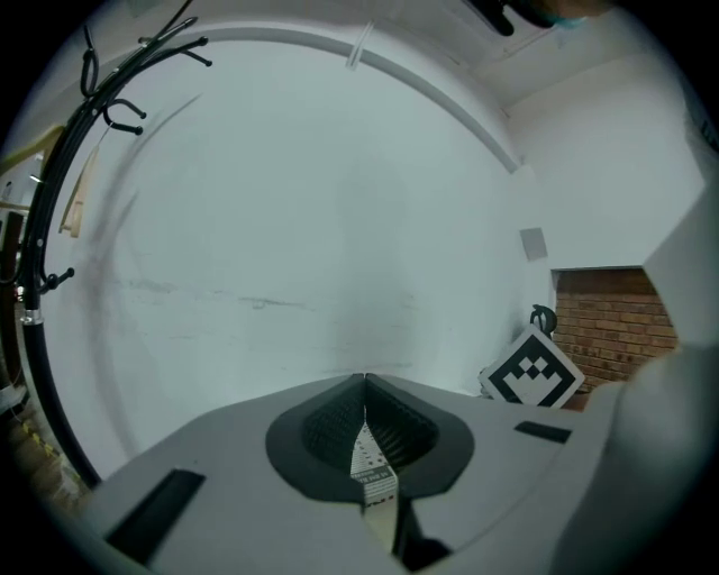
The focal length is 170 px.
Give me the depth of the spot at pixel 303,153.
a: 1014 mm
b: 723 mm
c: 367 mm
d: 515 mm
c
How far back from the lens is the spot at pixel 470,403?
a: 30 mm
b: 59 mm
b
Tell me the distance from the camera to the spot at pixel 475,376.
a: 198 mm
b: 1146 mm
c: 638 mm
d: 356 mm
c
